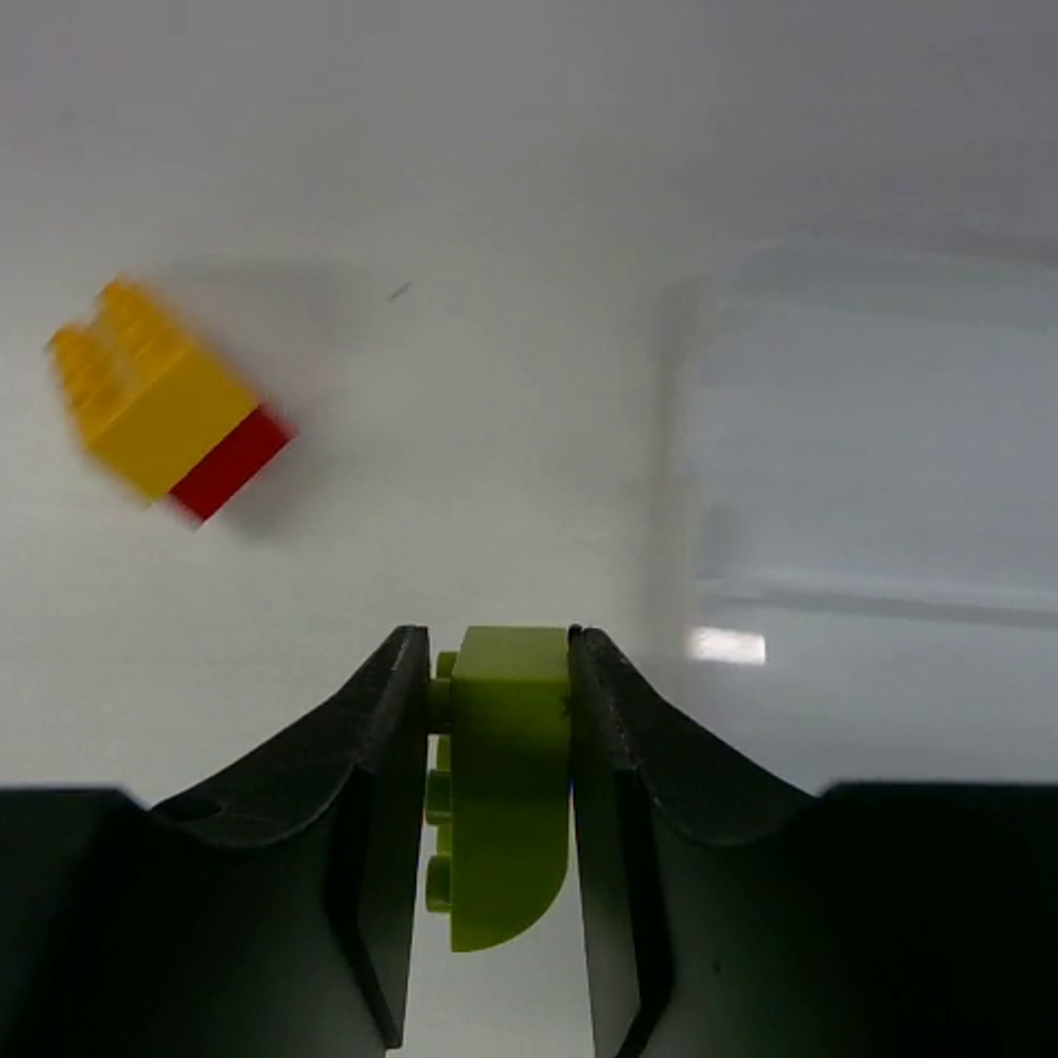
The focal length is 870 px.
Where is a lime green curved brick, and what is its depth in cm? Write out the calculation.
Position in the image: (510, 772)
Endpoints: (499, 627), (499, 944)
Span in the image = 944 - 627 = 317 px
Actual span: about 5.1 cm
Distance = focal length * actual span / span in the image = 870 * 5.1 / 317 = 14.0 cm
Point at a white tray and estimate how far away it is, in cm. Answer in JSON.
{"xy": [902, 441], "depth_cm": 23.3}
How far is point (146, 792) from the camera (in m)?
0.222
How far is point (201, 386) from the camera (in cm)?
17.3
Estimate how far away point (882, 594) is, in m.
0.230
